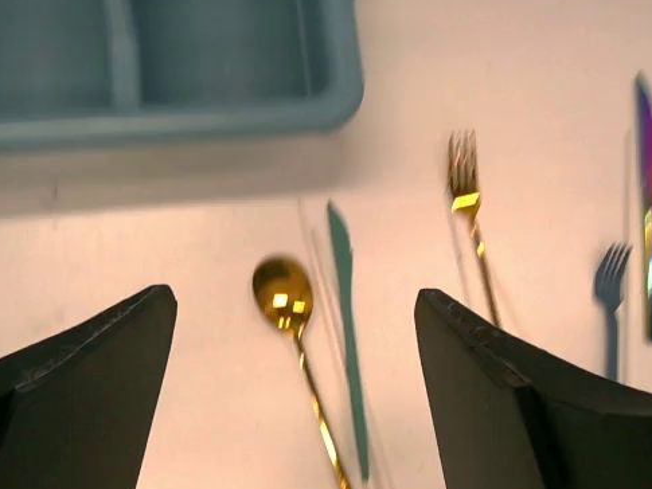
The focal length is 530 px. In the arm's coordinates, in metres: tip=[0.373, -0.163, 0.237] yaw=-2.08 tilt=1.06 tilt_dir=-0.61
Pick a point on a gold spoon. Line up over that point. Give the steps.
Gold spoon: at (282, 292)
Spot straight below the gripper: (248, 315)
Error right in the picture ≈ 0.022 m
Error up in the picture ≈ 0.016 m
Picture right, in the arm's axes = (cos(yaw), sin(yaw)) = (cos(-2.08), sin(-2.08)) = (-0.487, -0.873)
Picture up, in the arm's axes = (-sin(yaw), cos(yaw)) = (0.873, -0.487)
Move = error right × picture right + error up × picture up = 0.022 × (-0.487, -0.873) + 0.016 × (0.873, -0.487) = (0.003, -0.027) m
Goal = tip + move = (0.373, -0.163) + (0.003, -0.027) = (0.376, -0.190) m
Distance to move = √(0.003² + (-0.027)²) = 0.027 m
Already lined up (within 0.02 m)? 0.027 ≥ 0.02, so no
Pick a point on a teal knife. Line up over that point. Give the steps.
Teal knife: at (348, 351)
Spot straight below the gripper: (248, 315)
Error right in the picture ≈ 0.070 m
Error up in the picture ≈ -0.024 m
Picture right, in the arm's axes = (cos(yaw), sin(yaw)) = (cos(-2.08), sin(-2.08)) = (-0.487, -0.873)
Picture up, in the arm's axes = (-sin(yaw), cos(yaw)) = (0.873, -0.487)
Move = error right × picture right + error up × picture up = 0.070 × (-0.487, -0.873) + (-0.024) × (0.873, -0.487) = (-0.055, -0.049) m
Goal = tip + move = (0.373, -0.163) + (-0.055, -0.049) = (0.318, -0.212) m
Distance to move = √((-0.055)² + (-0.049)²) = 0.074 m
Already lined up (within 0.02 m)? 0.074 ≥ 0.02, so no
